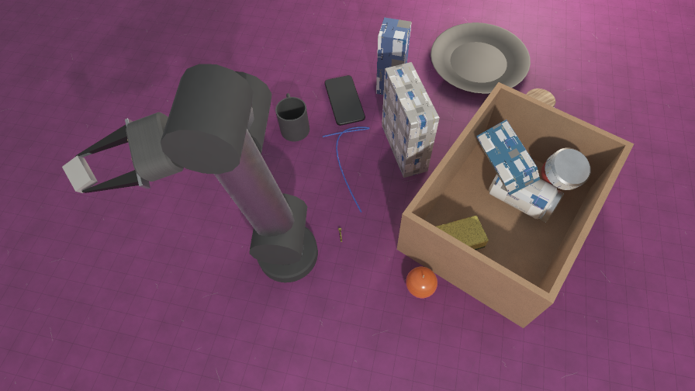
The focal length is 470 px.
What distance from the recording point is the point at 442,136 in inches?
46.33

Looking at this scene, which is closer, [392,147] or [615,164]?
[615,164]

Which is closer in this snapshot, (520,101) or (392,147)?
(520,101)

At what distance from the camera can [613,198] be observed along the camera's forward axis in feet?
3.530

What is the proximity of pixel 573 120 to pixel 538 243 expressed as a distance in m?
0.272

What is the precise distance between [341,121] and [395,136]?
180mm

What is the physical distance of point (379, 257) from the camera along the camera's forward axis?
1.021 metres

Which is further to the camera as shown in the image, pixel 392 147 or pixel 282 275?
pixel 392 147

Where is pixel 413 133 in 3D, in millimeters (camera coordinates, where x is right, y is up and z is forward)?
(138, 129, 973)

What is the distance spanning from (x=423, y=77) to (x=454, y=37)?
0.170m

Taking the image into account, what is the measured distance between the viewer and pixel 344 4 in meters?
1.436

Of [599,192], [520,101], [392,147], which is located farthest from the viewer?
[392,147]

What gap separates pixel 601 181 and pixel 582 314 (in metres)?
0.276

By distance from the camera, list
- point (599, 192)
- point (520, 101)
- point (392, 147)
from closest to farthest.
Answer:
1. point (599, 192)
2. point (520, 101)
3. point (392, 147)

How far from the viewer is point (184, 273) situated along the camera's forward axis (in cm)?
101.8

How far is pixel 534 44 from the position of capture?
4.350ft

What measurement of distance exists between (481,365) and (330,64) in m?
0.866

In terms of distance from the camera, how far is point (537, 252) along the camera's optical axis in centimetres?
101.3

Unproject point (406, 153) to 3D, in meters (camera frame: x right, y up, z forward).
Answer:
(0.130, 0.094, 1.038)

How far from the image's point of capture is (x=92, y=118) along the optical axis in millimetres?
1242

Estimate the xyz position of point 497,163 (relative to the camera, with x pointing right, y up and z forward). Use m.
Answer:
(0.306, 0.066, 0.952)

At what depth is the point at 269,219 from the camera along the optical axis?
80.9 cm

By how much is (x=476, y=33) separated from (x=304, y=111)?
1.904ft
